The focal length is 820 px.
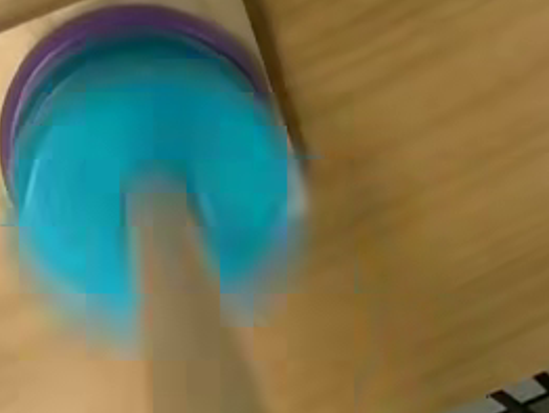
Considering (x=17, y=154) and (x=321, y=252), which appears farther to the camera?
(x=321, y=252)

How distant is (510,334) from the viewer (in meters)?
0.317

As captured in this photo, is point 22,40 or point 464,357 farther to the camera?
point 464,357

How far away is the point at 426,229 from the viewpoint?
0.296m

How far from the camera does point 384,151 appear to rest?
283 millimetres

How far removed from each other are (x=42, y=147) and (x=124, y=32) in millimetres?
43

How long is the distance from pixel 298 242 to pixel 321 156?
3.1 cm

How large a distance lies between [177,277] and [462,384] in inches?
8.26

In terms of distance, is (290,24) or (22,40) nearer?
(22,40)

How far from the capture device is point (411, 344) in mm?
309

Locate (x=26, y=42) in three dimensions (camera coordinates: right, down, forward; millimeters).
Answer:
(-70, -46, 229)

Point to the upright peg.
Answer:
(202,386)

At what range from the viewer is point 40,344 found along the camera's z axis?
277 mm

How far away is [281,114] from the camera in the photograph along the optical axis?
0.890 ft

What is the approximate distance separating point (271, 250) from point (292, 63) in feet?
0.263

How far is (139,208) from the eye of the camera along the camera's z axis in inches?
6.88

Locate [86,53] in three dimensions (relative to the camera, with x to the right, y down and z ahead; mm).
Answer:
(-46, -37, 201)

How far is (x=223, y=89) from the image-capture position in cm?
19.3
